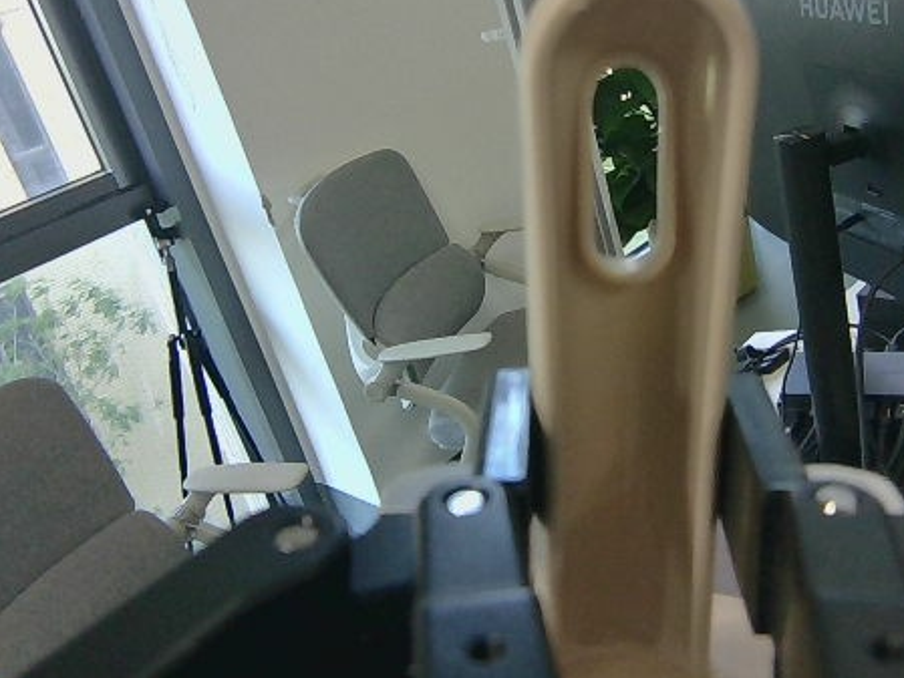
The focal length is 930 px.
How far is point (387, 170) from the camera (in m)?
1.868
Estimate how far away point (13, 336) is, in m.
1.804
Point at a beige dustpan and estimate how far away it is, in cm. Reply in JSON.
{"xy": [629, 334], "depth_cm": 14.3}
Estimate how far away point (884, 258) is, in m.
0.825
